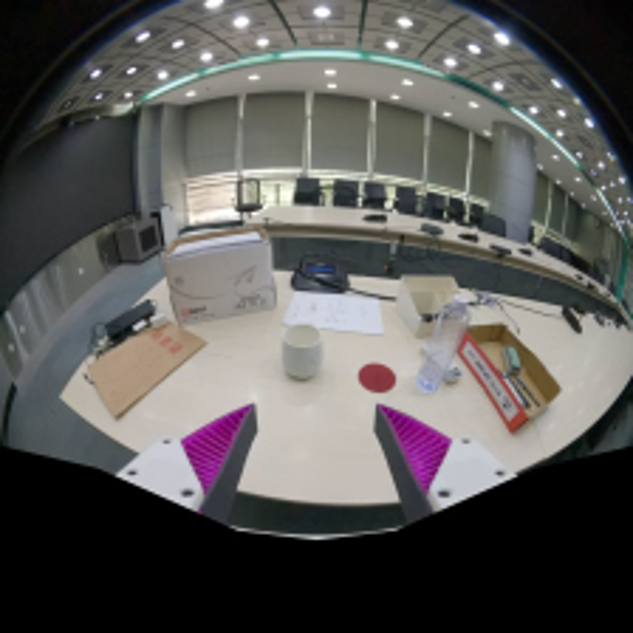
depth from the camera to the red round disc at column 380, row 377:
55.7 cm
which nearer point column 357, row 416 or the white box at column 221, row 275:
point column 357, row 416
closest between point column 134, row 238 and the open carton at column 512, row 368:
the open carton at column 512, row 368
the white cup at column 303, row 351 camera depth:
49.3 cm
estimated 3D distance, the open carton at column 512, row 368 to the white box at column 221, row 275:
88.2 cm
